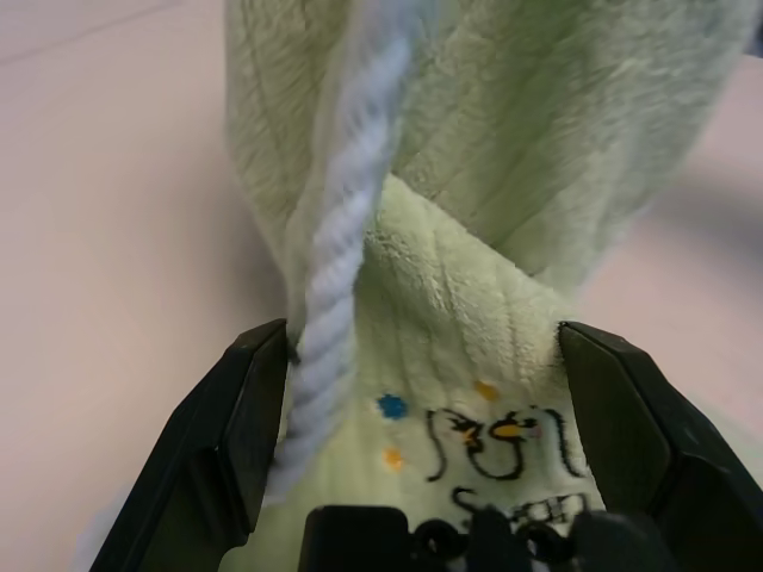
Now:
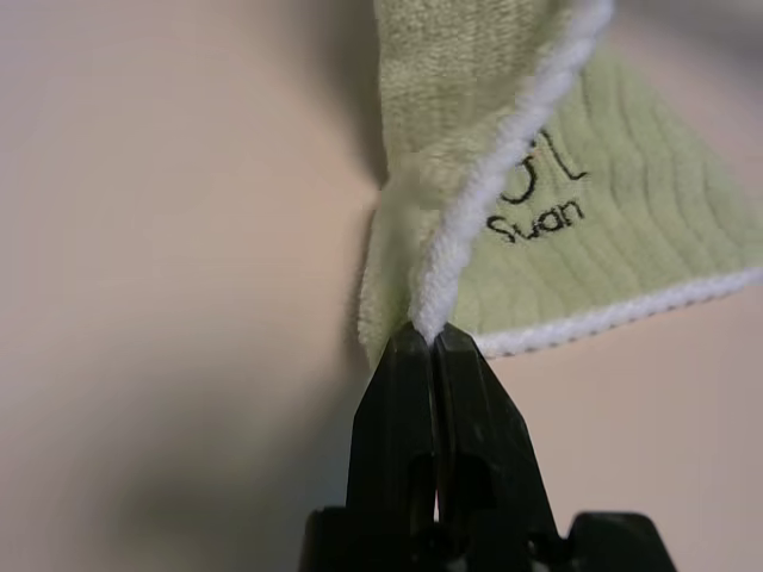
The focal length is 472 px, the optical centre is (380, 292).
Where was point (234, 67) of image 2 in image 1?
[135, 330]
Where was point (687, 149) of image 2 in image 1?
hidden
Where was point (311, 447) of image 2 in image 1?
out of view
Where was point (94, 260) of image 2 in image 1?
out of view
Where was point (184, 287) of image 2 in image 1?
out of view
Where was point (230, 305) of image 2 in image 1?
out of view
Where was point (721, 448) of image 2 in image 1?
out of view
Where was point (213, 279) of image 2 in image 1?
out of view
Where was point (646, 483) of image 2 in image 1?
out of view
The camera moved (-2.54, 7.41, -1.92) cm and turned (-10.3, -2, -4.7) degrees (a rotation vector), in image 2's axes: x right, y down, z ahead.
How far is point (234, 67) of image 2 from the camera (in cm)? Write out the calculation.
Same point in image 1: (135, 330)
Lens distortion: small
Without the rotation = (135, 330) rotated by (10.3, 2, 4.7) degrees = (156, 226)
Parallax in y = 226 - 67 = 159 px
Pixels from centre = 226 - 292 = -66 px
Depth = (focal length * move down - pixels from centre * move ahead) / parallax = (472 * 7.41 - (-66) * (-1.92)) / 159 = (3497.52 - 126.72) / 159 = 3370.8 / 159 = 21.2 cm
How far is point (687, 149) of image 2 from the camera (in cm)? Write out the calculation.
Same point in image 1: hidden, so can't triangulate
Estimated depth: about 19.7 cm
